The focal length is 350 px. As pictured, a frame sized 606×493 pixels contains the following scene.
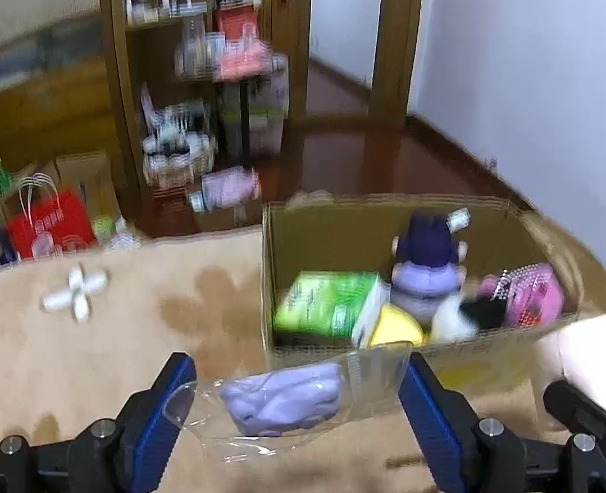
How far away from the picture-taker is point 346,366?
0.316ft

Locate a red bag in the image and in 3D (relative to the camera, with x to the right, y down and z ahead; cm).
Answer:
(49,227), at (-66.6, -6.1, 73.6)

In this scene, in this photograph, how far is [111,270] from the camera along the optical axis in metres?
0.36

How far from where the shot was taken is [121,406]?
242 mm

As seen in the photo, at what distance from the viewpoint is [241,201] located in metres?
1.11

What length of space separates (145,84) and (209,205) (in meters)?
0.61

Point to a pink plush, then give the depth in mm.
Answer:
[527,295], 210 mm

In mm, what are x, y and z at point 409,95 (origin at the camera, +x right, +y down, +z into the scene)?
(676, -965, 1982)

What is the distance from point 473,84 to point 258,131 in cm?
110.0

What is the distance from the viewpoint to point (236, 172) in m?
1.19

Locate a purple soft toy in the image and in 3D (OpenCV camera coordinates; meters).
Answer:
(284, 397), at (-0.005, 0.045, 0.096)

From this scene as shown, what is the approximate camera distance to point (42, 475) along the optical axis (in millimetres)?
51

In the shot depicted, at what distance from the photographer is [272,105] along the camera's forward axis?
4.619ft

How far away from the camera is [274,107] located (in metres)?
1.42

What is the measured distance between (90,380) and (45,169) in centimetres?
108.9

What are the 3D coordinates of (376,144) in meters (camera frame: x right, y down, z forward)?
(0.409, -0.568, 1.847)

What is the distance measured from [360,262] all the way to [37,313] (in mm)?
369

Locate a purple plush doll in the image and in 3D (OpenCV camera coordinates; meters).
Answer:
(427,261), at (0.109, 0.012, 0.289)

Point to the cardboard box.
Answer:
(269, 261)

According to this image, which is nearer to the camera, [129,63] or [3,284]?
[3,284]

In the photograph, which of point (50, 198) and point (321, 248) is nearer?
point (321, 248)

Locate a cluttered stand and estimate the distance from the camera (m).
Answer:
[241, 86], 1.123 m

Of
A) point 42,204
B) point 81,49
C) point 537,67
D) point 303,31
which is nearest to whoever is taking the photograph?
point 42,204
